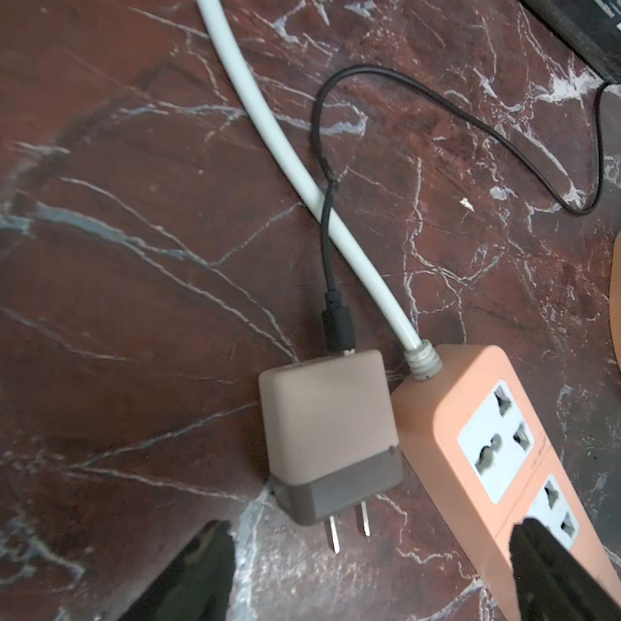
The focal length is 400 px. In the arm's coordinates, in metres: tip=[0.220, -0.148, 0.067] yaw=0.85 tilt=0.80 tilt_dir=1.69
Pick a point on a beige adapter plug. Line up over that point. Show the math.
Beige adapter plug: pixel (326, 404)
Where the gripper would land: (312, 496)
Gap right in the picture ≈ 0.005 m
Gap up in the picture ≈ 0.026 m
Picture right, in the arm's axes = (cos(yaw), sin(yaw)) = (cos(0.85), sin(0.85)) = (0.660, 0.751)
Picture up, in the arm's axes = (-sin(yaw), cos(yaw)) = (-0.751, 0.660)
Move = gap right × picture right + gap up × picture up = 0.005 × (0.660, 0.751) + 0.026 × (-0.751, 0.660) = (-0.016, 0.021) m
Target = tip + move = (0.220, -0.148) + (-0.016, 0.021) = (0.204, -0.127) m
Distance to move = √((-0.016)² + 0.021²) = 0.026 m
Lined up to begin with (within 0.02 m)? 0.026 ≥ 0.02, so no
